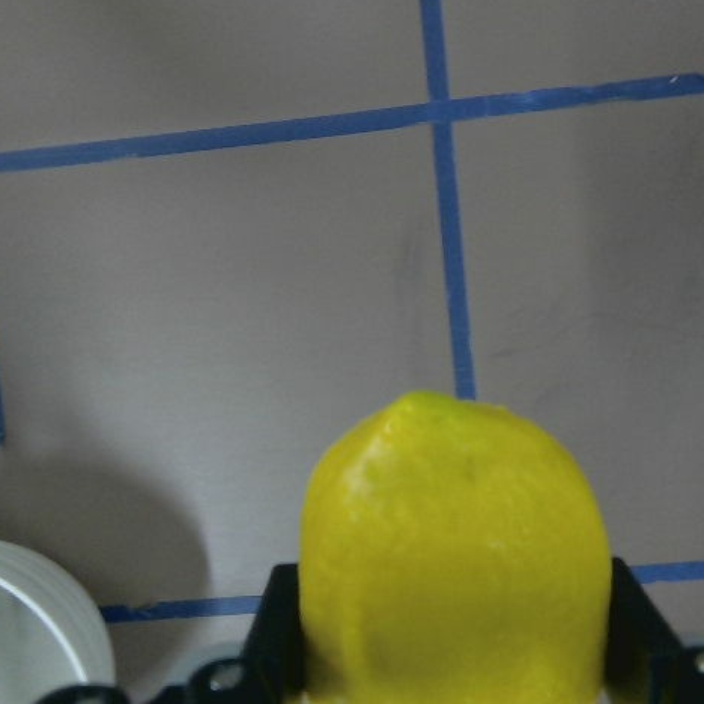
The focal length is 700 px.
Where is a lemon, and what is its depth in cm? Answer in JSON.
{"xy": [456, 564], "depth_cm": 13.5}
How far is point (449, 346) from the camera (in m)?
0.346
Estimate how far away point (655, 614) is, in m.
0.129
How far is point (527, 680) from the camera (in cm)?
13.6
